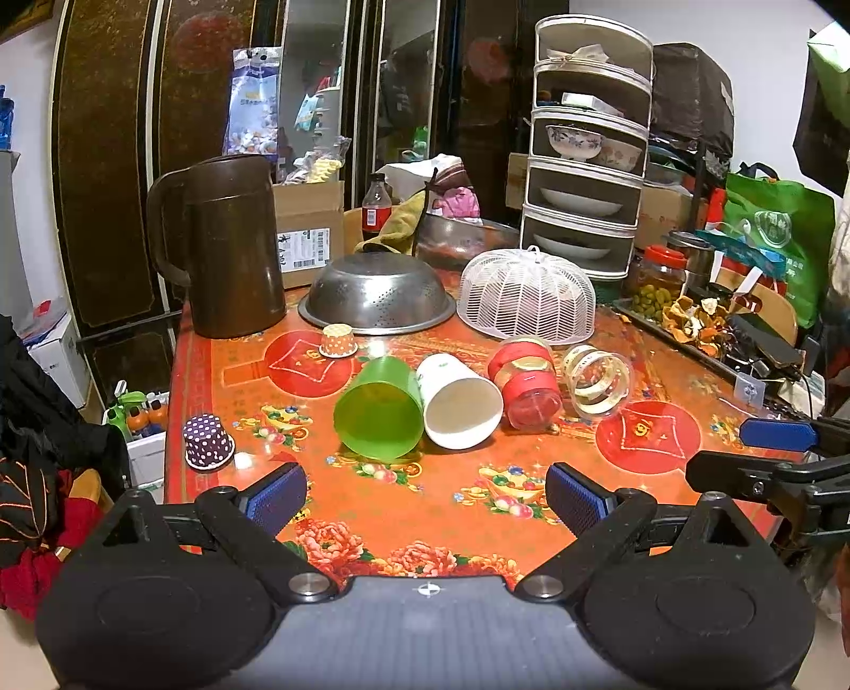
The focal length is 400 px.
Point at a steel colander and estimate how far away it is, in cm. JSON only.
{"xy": [382, 293], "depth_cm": 55.2}
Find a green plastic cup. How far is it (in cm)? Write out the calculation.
Location: (379, 420)
Edges: (350, 384), (419, 439)
Span in pixels = √((419 - 350)² + (439 - 384)²) = 88 px
Actual span ≈ 7.2 cm
Depth = focal length × actual span / span in pixels = 400 × 7.2 / 88 = 32.7 cm
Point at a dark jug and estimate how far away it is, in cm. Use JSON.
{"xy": [231, 276], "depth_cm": 48.8}
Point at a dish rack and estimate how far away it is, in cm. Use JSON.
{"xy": [591, 109], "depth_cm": 50.4}
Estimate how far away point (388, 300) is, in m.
0.552
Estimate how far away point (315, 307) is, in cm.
57.2
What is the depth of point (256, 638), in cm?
4.3
